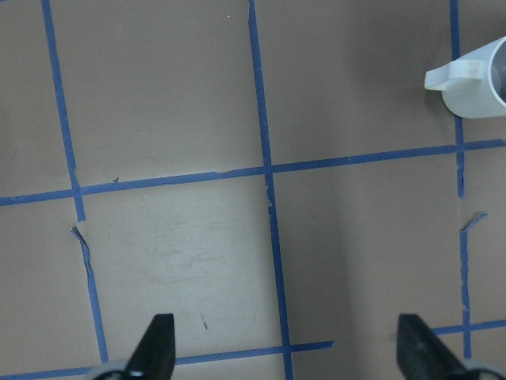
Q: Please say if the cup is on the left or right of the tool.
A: right
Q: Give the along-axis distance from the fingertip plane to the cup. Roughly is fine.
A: about 22 cm
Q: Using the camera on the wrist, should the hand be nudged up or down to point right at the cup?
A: up
